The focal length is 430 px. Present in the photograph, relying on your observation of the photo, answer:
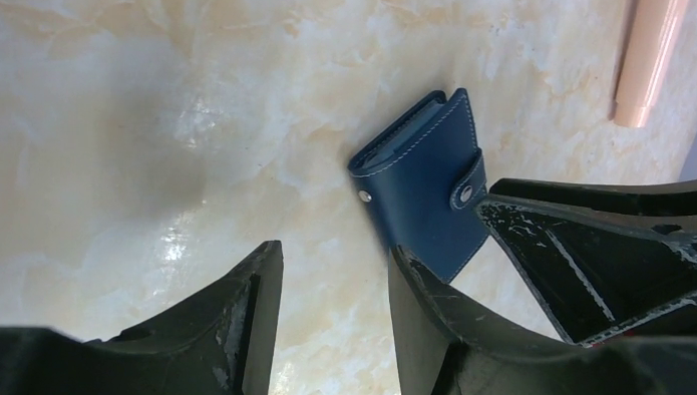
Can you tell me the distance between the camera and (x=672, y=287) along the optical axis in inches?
6.92

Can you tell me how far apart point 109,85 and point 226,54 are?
0.041 m

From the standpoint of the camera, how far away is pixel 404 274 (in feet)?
0.369

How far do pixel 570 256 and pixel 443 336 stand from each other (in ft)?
0.492

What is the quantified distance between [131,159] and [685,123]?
689 mm

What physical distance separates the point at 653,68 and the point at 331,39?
12.76 inches

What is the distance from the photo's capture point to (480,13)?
0.242 meters

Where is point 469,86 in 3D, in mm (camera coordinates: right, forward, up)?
(70, 254, 64)

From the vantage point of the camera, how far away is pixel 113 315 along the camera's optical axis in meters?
0.153

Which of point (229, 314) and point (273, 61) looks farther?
point (273, 61)

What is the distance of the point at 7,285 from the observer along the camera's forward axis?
0.128 m

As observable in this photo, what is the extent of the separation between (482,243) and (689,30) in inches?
16.57

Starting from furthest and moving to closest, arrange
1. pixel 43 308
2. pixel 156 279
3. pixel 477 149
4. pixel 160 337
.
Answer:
pixel 477 149 → pixel 156 279 → pixel 43 308 → pixel 160 337

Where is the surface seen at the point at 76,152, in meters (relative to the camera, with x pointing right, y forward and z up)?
(-0.085, 0.131, 0.014)

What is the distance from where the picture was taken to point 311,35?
17.5 centimetres

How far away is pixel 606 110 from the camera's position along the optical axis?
15.65 inches

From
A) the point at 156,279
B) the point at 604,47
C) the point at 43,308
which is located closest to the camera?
the point at 43,308

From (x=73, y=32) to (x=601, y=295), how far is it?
224mm

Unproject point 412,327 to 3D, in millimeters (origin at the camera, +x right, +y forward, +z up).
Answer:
(14, 98, -29)

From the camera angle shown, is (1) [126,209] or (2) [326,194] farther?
(2) [326,194]

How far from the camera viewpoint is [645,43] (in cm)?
36.2

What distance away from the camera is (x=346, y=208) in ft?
0.709

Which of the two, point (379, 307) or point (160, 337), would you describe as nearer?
point (160, 337)
